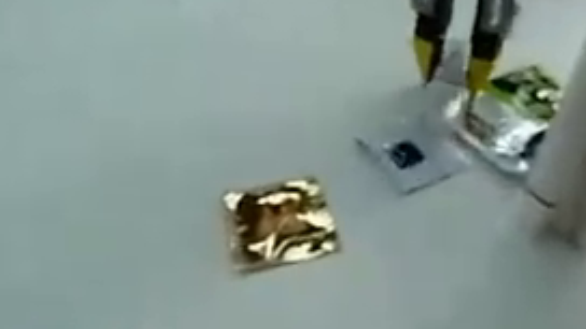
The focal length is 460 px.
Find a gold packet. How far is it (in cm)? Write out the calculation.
Location: (278, 222)
Edge pixels: (231, 233), (331, 213)
Size in pixels = √((331 - 231)² + (233 - 213)²) = 102 px
Physical size ≈ 6.3 cm
Distance = focal length × physical size / size in pixels = 460 × 6.3 / 102 = 28.4 cm
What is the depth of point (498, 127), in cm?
35.3
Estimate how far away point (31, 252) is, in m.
0.240
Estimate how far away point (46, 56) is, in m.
0.410
